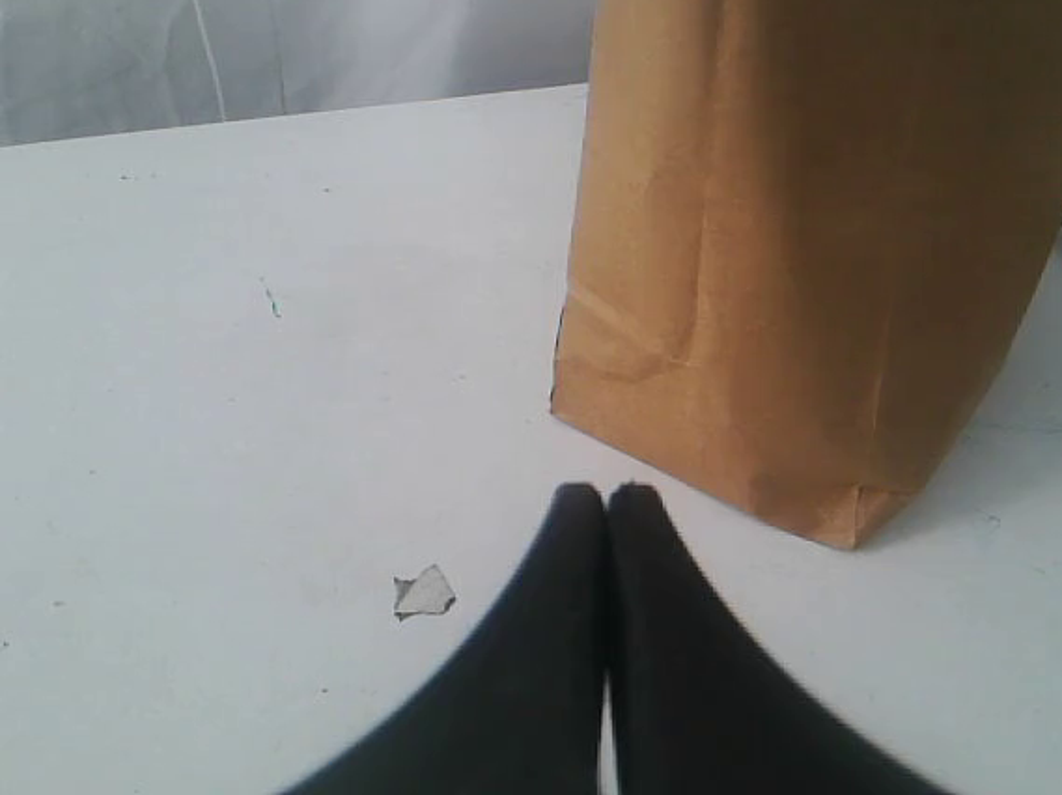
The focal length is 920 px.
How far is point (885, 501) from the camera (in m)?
0.334
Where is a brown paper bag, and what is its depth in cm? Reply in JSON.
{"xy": [848, 94], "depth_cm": 25.3}
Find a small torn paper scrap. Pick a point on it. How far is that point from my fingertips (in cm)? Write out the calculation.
Where the fingertips would meet: pixel (606, 550), depth ≈ 12.0 cm
Small torn paper scrap: pixel (424, 594), depth ≈ 31.4 cm
Forward = object depth - fingertip depth = 31.4 - 12.0 = 19.4 cm
Right of the fingertips ≈ -5.9 cm
Down from the fingertips ≈ 6.6 cm
Straight-line distance = √(forward² + right² + down²) = √(19.4² + (-5.9)² + 6.6²) = 21.3 cm
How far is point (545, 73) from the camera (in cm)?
79.8
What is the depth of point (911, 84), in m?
0.252
